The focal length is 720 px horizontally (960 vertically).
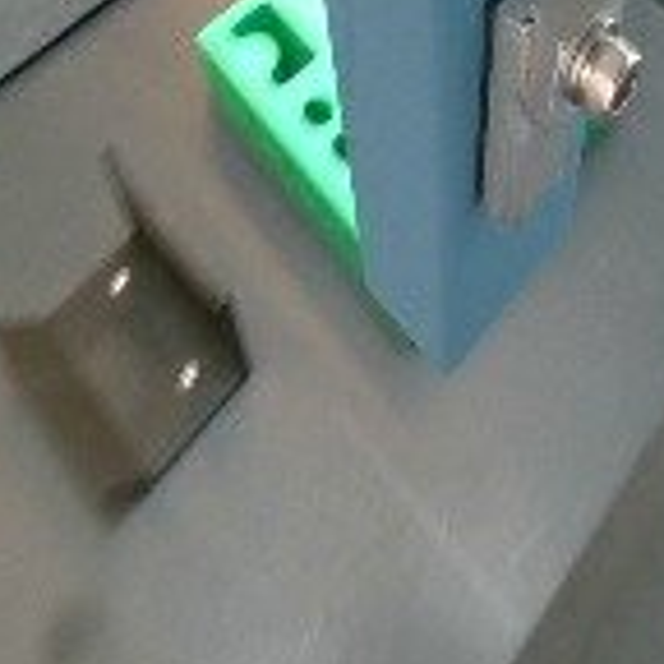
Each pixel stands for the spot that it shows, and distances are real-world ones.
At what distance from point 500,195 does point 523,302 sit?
0.364 meters

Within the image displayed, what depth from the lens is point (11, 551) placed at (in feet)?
1.482

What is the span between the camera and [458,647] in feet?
1.340

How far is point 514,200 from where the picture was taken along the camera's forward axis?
132 mm

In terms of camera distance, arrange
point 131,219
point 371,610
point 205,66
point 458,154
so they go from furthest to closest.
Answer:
1. point 205,66
2. point 131,219
3. point 371,610
4. point 458,154

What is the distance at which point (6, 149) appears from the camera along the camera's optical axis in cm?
56.4

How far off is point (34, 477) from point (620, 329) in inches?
14.96

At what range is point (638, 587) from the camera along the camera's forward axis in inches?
14.55

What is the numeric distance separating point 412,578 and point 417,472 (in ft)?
0.158

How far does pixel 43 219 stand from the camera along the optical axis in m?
0.538

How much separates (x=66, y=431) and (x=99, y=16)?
29.9cm

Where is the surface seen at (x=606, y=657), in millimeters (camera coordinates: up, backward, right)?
(-122, -355, 137)

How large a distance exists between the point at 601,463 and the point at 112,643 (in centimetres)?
29.6

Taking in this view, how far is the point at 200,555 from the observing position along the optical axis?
0.441 meters

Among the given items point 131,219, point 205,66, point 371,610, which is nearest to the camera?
point 371,610

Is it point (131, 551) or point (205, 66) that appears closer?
point (131, 551)

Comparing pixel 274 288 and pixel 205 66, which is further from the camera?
pixel 205 66

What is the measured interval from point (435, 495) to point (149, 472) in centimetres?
17.2

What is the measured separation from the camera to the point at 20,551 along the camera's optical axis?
45.1 centimetres

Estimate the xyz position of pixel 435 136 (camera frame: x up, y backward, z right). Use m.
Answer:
(0.026, -0.124, 0.018)

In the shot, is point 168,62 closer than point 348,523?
No

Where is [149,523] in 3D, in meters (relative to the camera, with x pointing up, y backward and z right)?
(-0.084, -0.450, -0.106)

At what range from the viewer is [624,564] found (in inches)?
15.22
